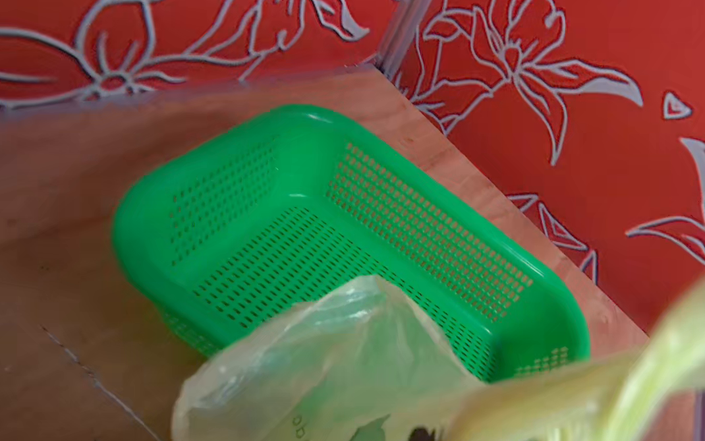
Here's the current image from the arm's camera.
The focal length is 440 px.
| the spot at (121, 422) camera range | 33.5 centimetres |
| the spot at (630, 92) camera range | 57.5 centimetres |
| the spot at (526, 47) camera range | 65.9 centimetres |
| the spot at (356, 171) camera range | 48.6 centimetres |
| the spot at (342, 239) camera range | 50.2 centimetres |
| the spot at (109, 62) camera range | 50.2 centimetres |
